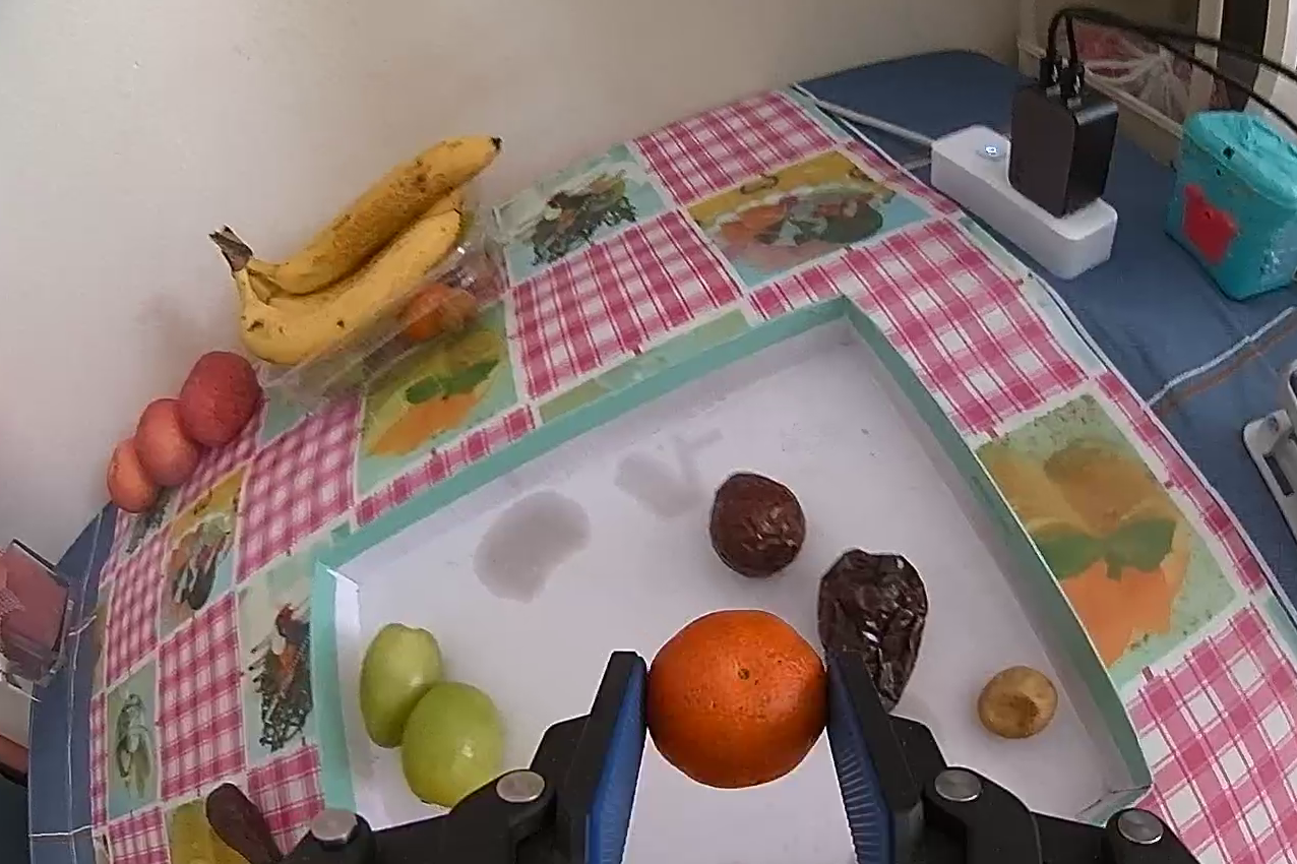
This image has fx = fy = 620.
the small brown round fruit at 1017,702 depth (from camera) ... 6.8 inches.
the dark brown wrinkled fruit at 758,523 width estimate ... 1.4 inches.
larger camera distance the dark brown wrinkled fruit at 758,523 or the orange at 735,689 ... The dark brown wrinkled fruit.
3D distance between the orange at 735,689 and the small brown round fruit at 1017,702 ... 4.6 inches.
